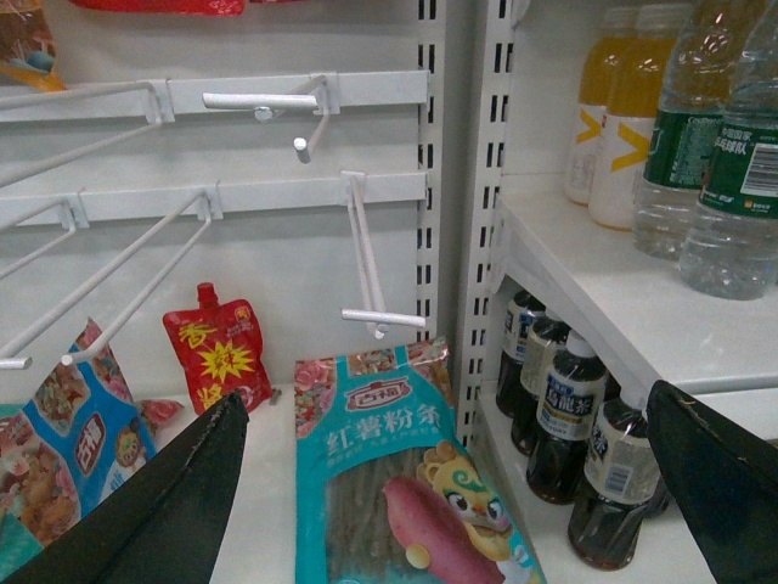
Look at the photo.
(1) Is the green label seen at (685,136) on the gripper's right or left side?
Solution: Aligning the TCP with the green label seen at (685,136) requires a shift to the right.
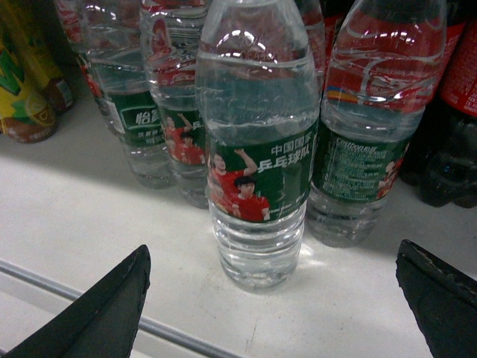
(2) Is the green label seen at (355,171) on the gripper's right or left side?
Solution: Aligning the TCP with the green label seen at (355,171) requires a shift to the right.
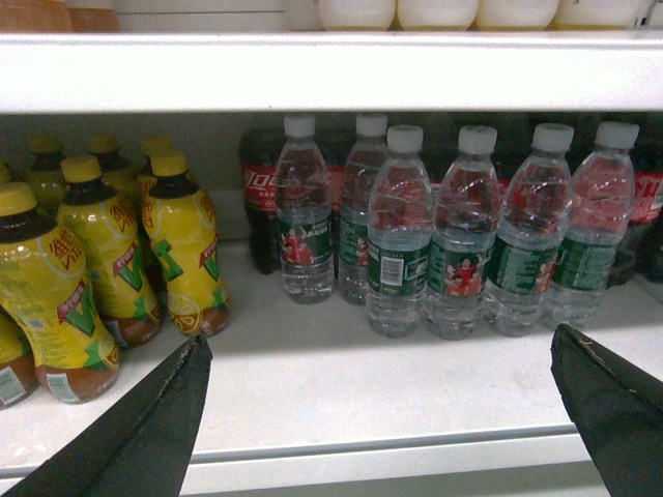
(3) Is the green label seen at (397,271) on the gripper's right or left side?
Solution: Aligning the TCP with the green label seen at (397,271) requires a shift to the right.
